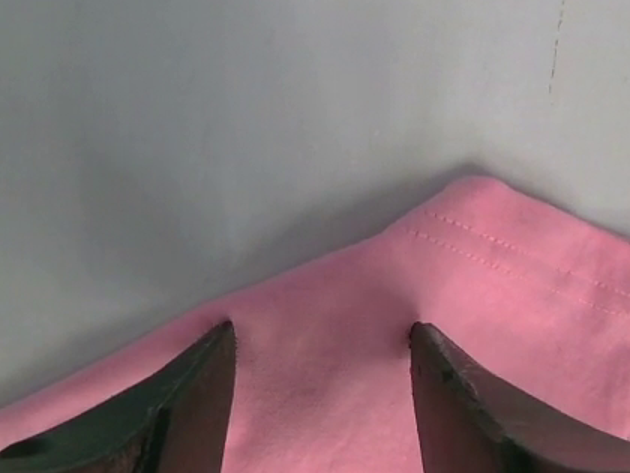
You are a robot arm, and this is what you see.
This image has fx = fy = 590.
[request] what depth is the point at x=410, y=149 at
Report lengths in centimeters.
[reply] 14.7
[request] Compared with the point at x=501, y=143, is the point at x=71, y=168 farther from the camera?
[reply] nope
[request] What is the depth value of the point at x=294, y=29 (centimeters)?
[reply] 13.0
